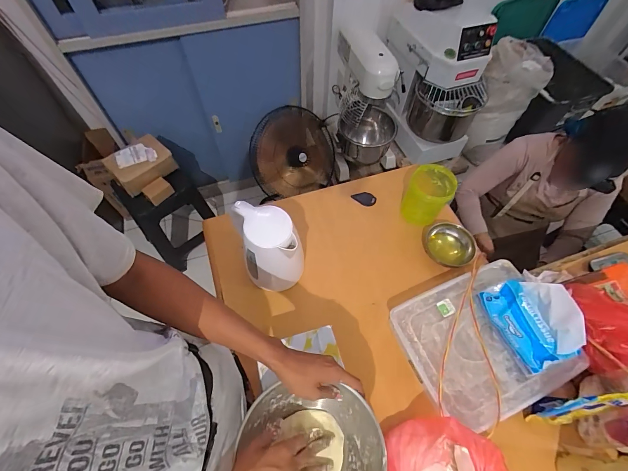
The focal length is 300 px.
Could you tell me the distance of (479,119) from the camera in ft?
5.718

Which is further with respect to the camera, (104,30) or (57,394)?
(104,30)

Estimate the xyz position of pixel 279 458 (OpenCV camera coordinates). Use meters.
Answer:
(-0.046, 0.303, 0.412)

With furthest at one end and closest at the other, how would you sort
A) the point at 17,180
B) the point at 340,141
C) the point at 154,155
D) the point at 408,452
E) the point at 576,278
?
the point at 340,141, the point at 154,155, the point at 576,278, the point at 408,452, the point at 17,180

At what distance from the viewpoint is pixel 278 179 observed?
1636 mm

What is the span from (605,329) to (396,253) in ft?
1.529

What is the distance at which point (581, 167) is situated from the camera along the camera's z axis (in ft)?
3.566

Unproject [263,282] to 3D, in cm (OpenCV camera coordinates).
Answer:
(-12.8, 12.0, 76.9)

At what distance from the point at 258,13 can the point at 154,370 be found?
1238mm

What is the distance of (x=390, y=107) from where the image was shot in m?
1.697

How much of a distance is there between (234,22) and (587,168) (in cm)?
134.9

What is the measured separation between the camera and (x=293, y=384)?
1.506ft

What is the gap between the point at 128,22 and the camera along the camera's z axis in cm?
106.0

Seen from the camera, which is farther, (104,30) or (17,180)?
(104,30)

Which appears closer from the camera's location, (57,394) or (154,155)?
(57,394)

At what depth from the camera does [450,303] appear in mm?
717

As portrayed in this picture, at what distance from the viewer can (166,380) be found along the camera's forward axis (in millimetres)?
333

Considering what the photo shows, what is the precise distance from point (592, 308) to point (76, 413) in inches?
35.58

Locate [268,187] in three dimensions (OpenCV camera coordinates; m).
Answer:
(-0.249, -0.265, 1.673)

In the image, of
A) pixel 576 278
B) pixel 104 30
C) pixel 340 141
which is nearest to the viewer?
pixel 576 278

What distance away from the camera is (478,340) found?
2.308 ft

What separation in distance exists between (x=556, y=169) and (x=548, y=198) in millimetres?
110

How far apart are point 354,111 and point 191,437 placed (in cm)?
145.9
